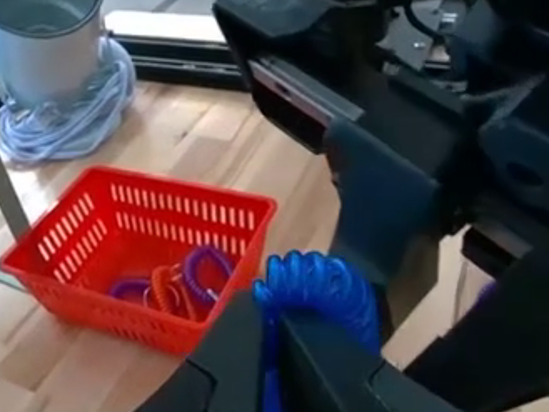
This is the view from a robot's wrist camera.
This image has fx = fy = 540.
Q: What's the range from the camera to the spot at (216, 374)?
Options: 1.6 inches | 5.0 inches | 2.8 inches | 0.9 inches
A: 2.8 inches
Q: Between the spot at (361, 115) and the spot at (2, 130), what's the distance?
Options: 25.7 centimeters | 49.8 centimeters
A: 49.8 centimeters
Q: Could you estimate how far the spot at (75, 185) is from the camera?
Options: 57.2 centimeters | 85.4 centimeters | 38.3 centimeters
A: 38.3 centimeters
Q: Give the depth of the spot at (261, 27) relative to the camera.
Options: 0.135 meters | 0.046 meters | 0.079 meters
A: 0.135 meters
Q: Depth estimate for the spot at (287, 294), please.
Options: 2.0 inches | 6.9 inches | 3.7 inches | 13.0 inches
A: 3.7 inches
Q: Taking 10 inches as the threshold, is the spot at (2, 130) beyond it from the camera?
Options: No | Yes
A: Yes
